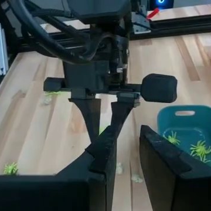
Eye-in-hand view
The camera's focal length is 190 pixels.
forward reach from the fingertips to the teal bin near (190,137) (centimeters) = 21.1
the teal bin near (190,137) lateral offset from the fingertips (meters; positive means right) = +0.132
